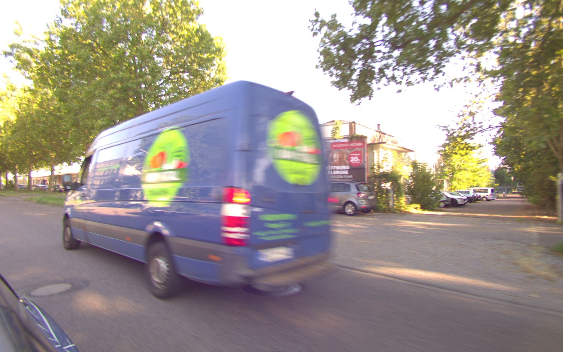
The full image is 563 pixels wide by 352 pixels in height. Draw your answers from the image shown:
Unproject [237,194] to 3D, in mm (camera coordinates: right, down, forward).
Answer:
(-378, 181, 2793)

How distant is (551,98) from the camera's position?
9225mm

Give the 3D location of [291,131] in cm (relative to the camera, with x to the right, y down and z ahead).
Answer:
(12, -37, 252)

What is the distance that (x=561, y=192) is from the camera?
11.8 m

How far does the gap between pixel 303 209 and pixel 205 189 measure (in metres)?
1.32

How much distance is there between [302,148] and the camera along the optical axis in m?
2.42

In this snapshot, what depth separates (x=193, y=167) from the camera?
336 cm

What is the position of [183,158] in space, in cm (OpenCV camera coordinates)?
(-114, -20, 357)

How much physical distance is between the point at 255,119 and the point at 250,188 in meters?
0.67

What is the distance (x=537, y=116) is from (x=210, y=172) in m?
10.7

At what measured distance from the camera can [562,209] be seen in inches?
463

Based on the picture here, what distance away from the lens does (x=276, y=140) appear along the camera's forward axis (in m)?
2.62

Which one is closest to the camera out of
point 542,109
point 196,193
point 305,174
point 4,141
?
point 305,174

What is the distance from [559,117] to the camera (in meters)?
8.76

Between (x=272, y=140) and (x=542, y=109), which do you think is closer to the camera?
(x=272, y=140)

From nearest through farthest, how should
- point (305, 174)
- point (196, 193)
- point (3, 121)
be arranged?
1. point (305, 174)
2. point (196, 193)
3. point (3, 121)

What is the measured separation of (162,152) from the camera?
3.92m

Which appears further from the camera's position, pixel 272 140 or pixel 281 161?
pixel 272 140

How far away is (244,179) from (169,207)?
4.28ft

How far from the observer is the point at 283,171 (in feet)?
8.04

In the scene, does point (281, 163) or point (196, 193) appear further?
point (196, 193)

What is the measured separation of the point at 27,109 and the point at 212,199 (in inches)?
1364

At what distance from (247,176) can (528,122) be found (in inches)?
420
